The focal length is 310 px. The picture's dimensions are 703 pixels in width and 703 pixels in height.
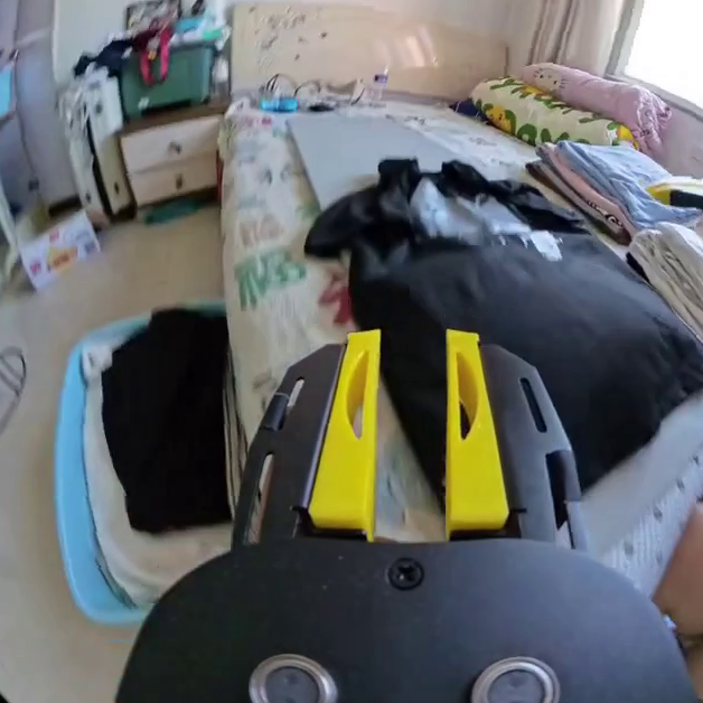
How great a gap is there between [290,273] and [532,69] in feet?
7.282

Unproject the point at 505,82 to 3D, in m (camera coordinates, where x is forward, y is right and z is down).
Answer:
(1.366, 0.904, -1.734)

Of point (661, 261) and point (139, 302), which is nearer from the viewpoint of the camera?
point (661, 261)

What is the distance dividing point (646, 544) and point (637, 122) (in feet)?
6.209

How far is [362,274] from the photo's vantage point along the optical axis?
380 millimetres

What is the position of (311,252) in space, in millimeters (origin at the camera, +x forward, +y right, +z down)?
(453, -62, -145)

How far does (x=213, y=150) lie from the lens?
1.386m

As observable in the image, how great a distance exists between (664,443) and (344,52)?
8.239 feet

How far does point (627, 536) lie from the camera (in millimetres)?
176

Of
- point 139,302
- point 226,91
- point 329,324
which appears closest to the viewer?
point 329,324

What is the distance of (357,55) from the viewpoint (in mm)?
1551

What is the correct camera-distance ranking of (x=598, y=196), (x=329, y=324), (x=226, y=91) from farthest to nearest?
1. (x=226, y=91)
2. (x=598, y=196)
3. (x=329, y=324)

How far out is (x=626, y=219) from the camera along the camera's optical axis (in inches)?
21.25

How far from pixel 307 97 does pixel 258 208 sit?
1309 mm

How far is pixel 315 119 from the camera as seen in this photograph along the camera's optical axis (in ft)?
3.748

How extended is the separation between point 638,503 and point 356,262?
16.73 inches

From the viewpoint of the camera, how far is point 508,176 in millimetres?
780

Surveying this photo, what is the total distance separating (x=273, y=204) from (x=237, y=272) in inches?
8.79

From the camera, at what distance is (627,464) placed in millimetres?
214

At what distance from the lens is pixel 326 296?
39.2 centimetres

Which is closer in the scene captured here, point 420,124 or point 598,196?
point 598,196

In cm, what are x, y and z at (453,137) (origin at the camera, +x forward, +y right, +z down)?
(110.3, 40.8, -92.8)

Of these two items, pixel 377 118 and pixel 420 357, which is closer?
pixel 420 357
